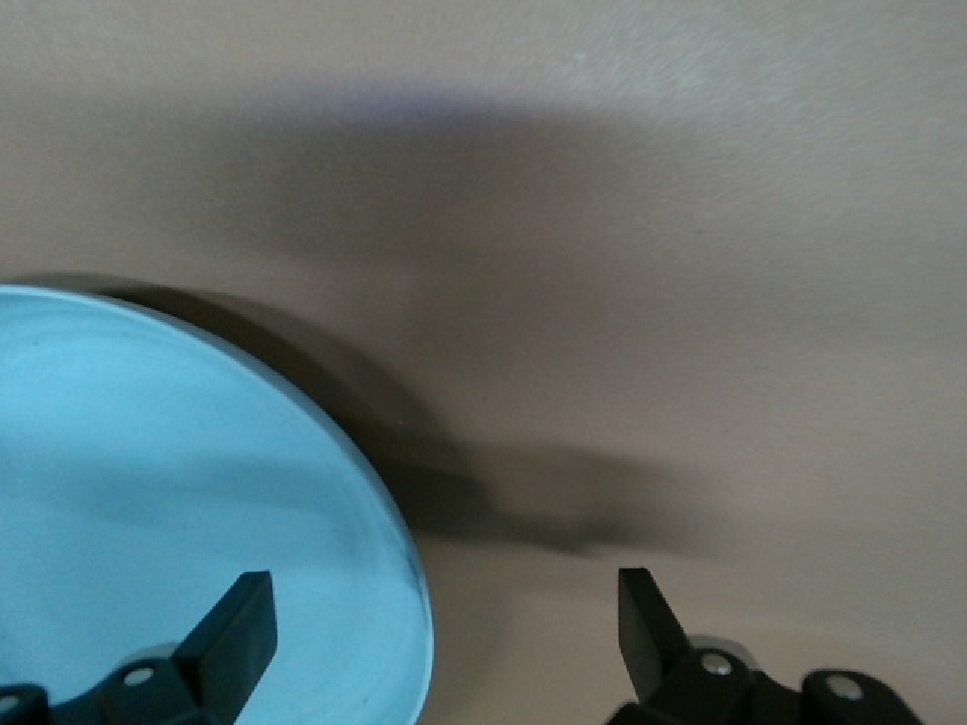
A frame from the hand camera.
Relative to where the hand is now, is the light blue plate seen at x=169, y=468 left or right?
left
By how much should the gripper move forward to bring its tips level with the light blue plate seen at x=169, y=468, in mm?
around 17 mm
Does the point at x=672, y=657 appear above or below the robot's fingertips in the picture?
below
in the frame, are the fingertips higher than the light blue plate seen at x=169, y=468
no
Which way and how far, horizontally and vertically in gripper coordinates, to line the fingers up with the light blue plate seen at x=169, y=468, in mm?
left 85 mm, then up 26 mm
